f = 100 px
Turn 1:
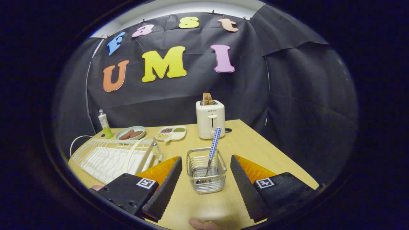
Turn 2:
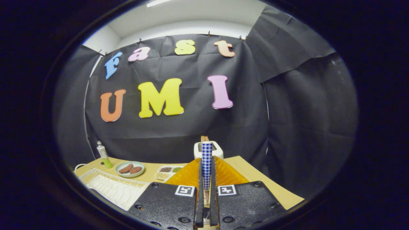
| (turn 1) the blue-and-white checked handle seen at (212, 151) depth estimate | 20.4 cm |
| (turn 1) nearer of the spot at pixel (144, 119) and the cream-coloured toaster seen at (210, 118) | The cream-coloured toaster seen at (210, 118) |
